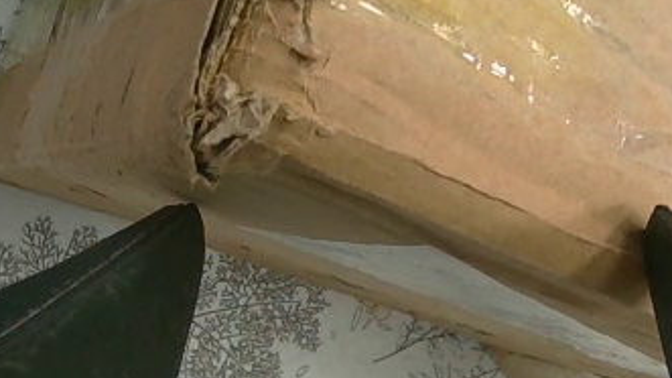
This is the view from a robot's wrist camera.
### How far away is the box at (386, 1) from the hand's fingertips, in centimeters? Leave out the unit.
5.3

